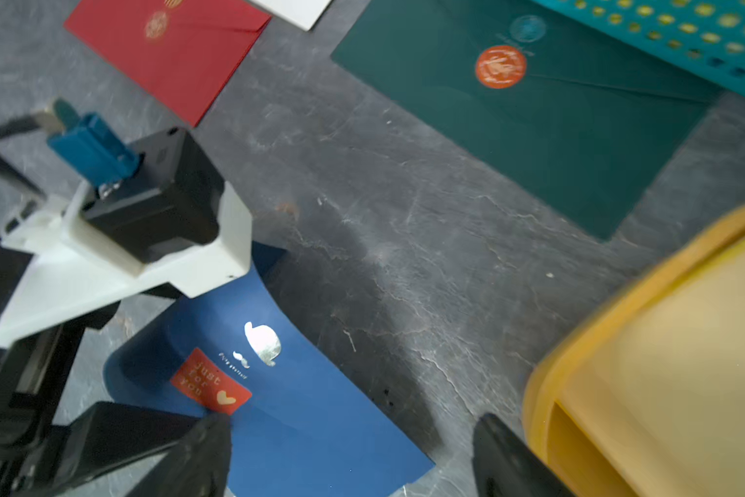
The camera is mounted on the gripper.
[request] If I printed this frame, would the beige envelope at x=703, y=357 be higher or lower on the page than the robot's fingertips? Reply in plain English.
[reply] The beige envelope at x=703, y=357 is higher in the frame.
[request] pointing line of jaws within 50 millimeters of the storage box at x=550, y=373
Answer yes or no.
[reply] no
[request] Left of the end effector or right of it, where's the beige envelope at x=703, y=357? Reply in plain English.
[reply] Right!
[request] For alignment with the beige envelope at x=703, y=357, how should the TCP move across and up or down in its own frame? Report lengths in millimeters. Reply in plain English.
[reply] It's 174 millimeters right and 32 millimeters down.
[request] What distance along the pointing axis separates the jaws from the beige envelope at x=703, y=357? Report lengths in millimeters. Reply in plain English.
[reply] Roughly 61 millimeters ahead of the tips.
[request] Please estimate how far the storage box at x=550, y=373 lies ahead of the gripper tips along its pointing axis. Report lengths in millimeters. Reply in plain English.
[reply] Still 30 millimeters.
